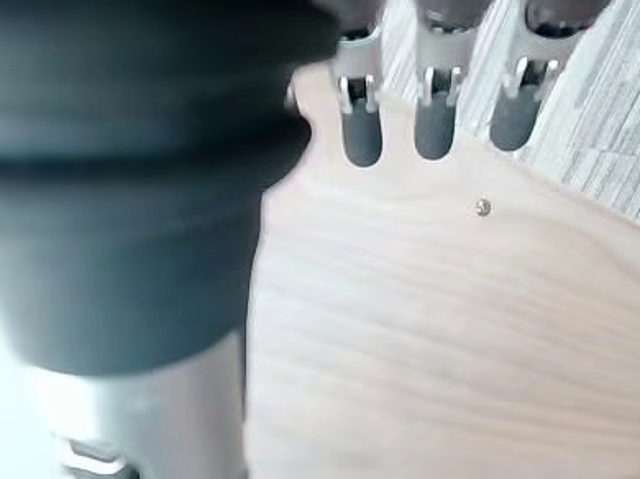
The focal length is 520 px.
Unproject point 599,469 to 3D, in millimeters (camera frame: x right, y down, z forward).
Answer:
(164, 135, 288)

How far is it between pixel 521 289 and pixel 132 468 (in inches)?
9.79

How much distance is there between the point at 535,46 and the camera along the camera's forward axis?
0.138 metres

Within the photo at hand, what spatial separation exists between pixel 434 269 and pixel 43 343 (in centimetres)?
22.6

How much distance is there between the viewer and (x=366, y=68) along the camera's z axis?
156 mm

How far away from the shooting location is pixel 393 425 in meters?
0.259

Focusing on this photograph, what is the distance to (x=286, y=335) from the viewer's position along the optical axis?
245 millimetres

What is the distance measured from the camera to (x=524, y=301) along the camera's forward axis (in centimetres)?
27.8

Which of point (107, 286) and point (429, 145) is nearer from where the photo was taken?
point (107, 286)

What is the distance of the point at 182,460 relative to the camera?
0.070 metres

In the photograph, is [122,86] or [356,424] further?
[356,424]

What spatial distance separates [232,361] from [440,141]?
0.136 metres

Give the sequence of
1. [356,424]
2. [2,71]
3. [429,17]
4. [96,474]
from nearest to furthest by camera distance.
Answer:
1. [2,71]
2. [96,474]
3. [429,17]
4. [356,424]

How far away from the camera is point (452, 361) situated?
26.7cm

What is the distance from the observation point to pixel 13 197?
52mm

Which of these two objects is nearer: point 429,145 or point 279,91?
point 279,91

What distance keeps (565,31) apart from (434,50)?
0.109 feet

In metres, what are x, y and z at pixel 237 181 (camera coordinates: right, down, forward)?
(-0.009, -0.006, 0.059)

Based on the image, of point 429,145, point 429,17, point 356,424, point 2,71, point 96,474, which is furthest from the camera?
point 356,424

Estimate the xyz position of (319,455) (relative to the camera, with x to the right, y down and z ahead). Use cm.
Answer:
(-0.1, 10.8, 24.8)

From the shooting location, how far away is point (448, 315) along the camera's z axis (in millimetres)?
268

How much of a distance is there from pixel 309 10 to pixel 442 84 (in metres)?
0.111

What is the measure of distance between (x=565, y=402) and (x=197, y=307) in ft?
0.923
